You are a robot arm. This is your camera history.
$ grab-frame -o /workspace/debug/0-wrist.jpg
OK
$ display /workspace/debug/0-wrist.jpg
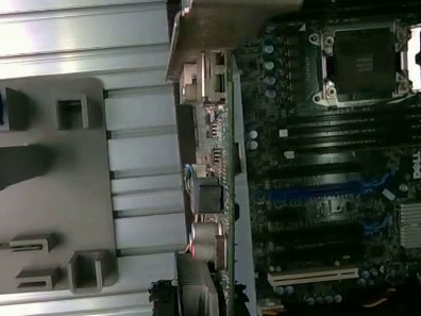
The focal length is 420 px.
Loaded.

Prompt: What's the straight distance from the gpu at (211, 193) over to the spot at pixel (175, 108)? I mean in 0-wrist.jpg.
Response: 10.7 inches

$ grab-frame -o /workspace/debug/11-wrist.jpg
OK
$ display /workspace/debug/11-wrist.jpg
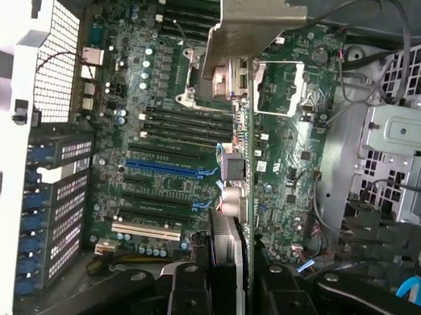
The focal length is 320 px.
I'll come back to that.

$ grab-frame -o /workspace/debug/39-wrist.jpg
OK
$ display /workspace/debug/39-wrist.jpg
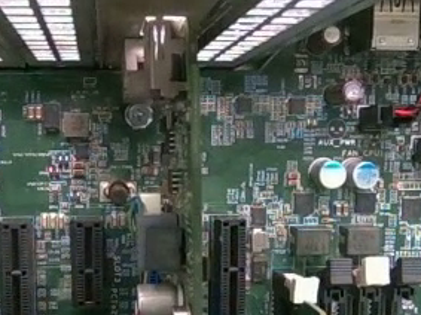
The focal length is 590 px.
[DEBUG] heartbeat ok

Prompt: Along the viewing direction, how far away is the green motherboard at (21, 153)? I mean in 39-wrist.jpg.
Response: 6.5 inches

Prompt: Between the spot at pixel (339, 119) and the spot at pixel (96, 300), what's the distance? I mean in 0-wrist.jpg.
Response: 11.8 inches

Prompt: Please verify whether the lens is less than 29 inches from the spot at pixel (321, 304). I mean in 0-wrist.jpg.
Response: Yes

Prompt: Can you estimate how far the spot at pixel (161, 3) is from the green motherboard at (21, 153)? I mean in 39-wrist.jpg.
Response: 3.4 inches

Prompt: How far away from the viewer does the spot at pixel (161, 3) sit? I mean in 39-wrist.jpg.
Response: 3.7 inches

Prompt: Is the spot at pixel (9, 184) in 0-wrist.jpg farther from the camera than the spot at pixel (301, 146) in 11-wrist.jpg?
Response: No

